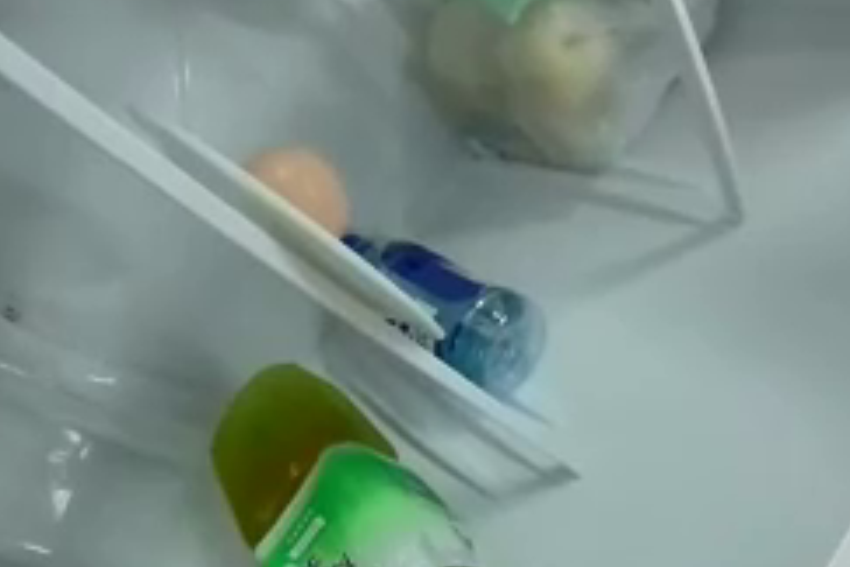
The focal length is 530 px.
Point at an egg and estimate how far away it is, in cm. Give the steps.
Pixel: (299, 169)
Opposite edges: (266, 151), (348, 211)
Size in the image = √((348 − 266)² + (211 − 151)²) = 102 px
Actual size ≈ 3.8 cm
Depth = focal length × actual size / size in the image = 530 × 3.8 / 102 = 19.7 cm
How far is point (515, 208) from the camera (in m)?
0.441
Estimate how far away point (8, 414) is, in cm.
32.4
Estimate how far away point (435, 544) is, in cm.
24.6
